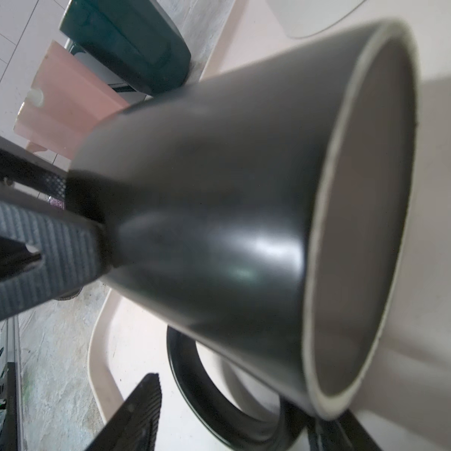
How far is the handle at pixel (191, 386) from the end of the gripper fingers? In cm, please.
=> approx. 2.2 cm
